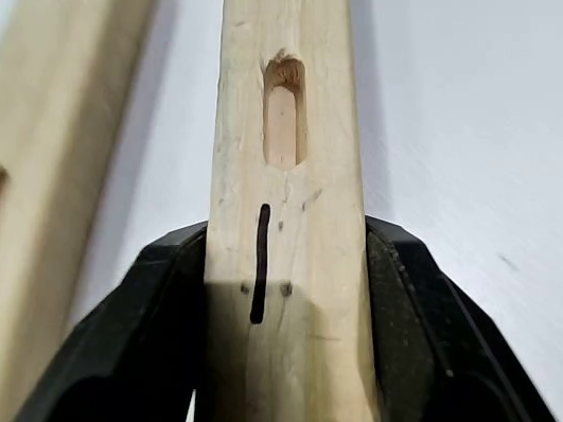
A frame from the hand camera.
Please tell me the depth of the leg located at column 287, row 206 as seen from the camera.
85 mm
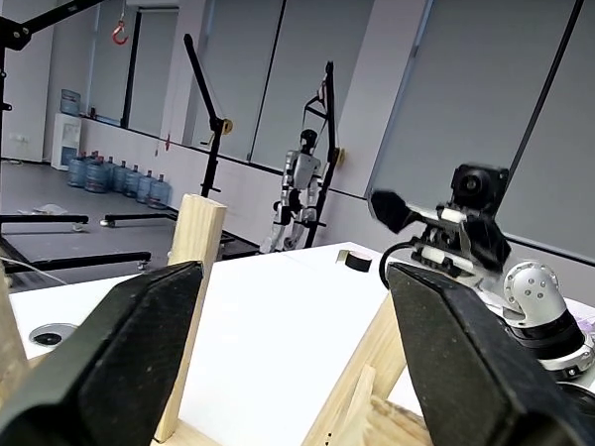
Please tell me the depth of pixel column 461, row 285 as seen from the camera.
74 mm
